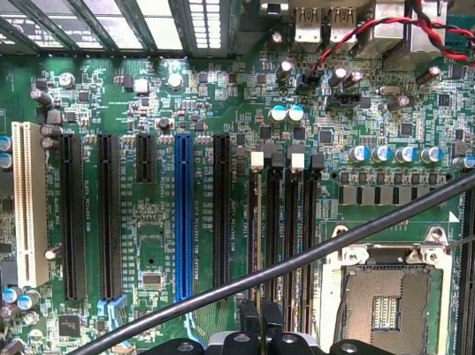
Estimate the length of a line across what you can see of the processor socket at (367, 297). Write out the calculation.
Physical span ≈ 7.9 cm
Endpoints: (316, 297), (450, 299)
Span in pixels = √((450 - 316)² + (299 - 297)²) = 134 px
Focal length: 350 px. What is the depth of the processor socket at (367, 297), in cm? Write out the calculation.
Depth = focal length · physical span / span in pixels = 350 · 7.9 / 134 = 20.6 cm
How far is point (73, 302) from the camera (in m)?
0.197
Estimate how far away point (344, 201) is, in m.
0.191
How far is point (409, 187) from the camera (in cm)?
19.2
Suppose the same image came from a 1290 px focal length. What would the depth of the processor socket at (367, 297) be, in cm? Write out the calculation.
Depth = focal length · physical span / span in pixels = 1290 · 7.9 / 134 = 76.1 cm
